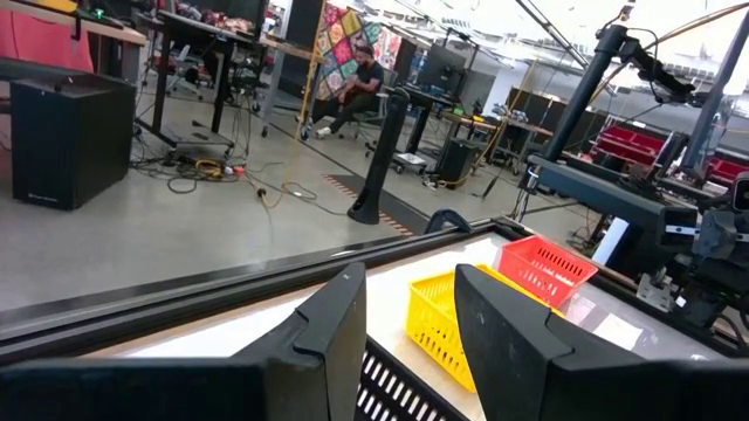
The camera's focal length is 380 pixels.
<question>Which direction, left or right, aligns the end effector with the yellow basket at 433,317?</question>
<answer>Right</answer>
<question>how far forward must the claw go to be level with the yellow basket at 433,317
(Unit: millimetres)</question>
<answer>About 202 mm</answer>
